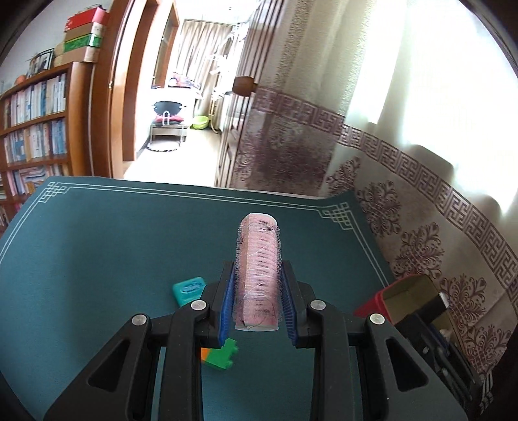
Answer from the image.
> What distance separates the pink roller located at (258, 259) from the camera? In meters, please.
Looks like 0.106 m.
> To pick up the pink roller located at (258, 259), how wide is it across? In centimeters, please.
I'd put it at 2.3 cm.
